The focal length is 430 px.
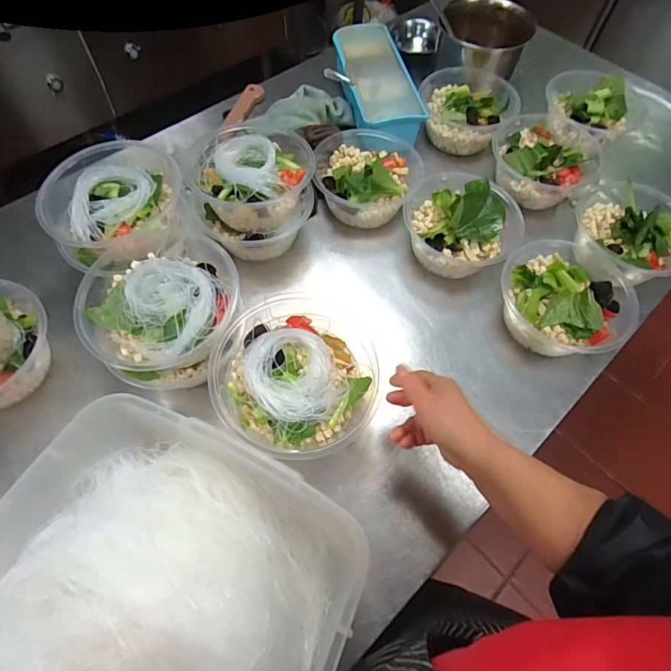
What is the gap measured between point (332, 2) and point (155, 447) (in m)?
2.110

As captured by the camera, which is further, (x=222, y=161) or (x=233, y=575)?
(x=222, y=161)

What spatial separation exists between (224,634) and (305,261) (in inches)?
18.58

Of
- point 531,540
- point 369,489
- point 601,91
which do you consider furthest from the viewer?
point 601,91

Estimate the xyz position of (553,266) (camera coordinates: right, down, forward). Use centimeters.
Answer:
(29.3, -9.3, 58.3)

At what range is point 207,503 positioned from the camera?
38.7cm

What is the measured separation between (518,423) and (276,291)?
0.366 m

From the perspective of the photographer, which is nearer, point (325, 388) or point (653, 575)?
point (653, 575)

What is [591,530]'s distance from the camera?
31.7cm

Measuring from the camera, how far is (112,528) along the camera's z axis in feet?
1.143

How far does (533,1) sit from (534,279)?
5.591 ft

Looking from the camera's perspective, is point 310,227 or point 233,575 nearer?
point 233,575

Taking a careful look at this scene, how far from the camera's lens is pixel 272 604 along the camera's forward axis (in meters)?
0.340

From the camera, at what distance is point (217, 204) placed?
55.3 centimetres

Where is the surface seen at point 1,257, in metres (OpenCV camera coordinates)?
(-0.475, -0.111, 0.616)

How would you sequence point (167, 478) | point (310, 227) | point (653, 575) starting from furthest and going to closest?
point (310, 227) → point (167, 478) → point (653, 575)

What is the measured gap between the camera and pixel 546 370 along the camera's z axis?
57.5 cm

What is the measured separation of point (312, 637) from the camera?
363 mm

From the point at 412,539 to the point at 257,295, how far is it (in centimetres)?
36.9

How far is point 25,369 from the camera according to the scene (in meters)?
0.486

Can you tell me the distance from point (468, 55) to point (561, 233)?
0.373 meters

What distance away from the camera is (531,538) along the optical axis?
1.134ft

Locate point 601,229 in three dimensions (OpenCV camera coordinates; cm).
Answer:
(39.1, -15.5, 63.6)
